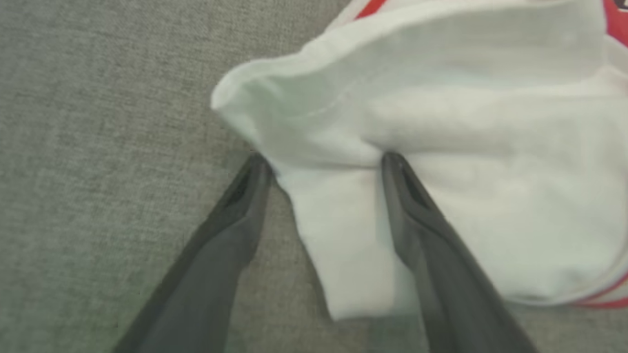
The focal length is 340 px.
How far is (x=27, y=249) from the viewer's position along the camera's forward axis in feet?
0.258

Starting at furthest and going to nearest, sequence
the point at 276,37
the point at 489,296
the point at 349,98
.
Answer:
the point at 276,37 > the point at 349,98 > the point at 489,296

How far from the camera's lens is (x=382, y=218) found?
9.6cm

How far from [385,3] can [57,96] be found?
0.359ft

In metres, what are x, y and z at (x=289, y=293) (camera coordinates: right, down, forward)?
(-0.006, 0.030, 0.090)

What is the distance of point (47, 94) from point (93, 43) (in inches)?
0.80

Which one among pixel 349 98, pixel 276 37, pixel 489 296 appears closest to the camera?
pixel 489 296

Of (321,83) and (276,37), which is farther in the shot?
(276,37)

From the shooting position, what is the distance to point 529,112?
97 millimetres

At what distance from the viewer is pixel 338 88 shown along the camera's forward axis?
0.079 m

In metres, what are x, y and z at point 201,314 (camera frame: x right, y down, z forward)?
(-0.021, 0.026, 0.067)

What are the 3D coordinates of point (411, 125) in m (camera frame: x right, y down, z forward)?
(0.028, -0.014, 0.093)

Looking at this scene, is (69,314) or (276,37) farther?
(276,37)

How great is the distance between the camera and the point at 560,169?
0.319 ft

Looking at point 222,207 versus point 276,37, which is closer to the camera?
point 222,207

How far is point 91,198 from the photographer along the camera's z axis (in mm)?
85

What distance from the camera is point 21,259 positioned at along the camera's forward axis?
0.078 metres

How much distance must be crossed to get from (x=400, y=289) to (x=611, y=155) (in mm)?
75

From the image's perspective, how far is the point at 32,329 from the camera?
0.247ft

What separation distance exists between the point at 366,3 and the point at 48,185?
113 mm

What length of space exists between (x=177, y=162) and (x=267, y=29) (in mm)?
55

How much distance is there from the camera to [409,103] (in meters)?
0.092

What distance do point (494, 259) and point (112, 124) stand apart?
4.36 inches
